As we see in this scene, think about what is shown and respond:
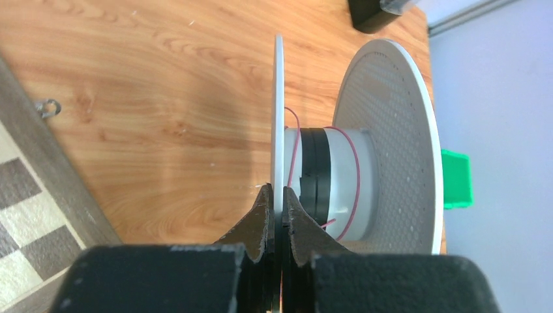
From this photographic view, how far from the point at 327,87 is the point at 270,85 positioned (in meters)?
0.124

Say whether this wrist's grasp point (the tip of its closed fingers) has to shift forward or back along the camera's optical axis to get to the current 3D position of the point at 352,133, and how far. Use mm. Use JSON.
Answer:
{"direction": "forward", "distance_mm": 35}

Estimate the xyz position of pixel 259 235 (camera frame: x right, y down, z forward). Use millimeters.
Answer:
(-6, 23, 84)

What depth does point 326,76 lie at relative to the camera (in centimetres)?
49.2

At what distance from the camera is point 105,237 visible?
242mm

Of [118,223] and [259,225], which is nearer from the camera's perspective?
[259,225]

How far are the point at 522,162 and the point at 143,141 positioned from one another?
0.824 metres

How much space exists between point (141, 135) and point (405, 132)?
0.839 ft

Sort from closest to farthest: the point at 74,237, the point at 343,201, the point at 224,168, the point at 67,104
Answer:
the point at 343,201
the point at 74,237
the point at 67,104
the point at 224,168

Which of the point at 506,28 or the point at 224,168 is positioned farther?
the point at 506,28

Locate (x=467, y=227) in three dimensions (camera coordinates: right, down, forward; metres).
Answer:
(0.504, 0.187, 0.758)

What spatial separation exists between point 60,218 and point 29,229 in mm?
19

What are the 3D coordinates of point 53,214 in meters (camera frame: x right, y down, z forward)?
(-0.181, 0.044, 0.221)

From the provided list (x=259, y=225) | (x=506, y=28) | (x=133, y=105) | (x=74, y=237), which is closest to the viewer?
(x=259, y=225)

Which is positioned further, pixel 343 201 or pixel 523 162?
pixel 523 162

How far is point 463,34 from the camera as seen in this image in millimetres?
796

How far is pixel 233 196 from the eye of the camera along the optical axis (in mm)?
353

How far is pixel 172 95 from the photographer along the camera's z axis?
31.7cm

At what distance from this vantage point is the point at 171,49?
0.322 meters

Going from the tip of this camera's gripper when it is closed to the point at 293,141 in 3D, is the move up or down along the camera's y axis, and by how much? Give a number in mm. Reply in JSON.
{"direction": "up", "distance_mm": 28}

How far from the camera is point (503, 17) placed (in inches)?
28.61

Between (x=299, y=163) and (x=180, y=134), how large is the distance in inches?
7.60

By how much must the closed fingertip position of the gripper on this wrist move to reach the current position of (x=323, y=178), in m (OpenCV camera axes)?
(0.027, -0.005, 0.024)

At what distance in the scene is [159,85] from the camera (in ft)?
1.015

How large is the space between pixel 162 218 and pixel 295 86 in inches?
10.69

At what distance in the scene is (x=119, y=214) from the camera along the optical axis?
272 mm

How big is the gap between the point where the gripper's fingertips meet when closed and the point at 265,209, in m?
0.042
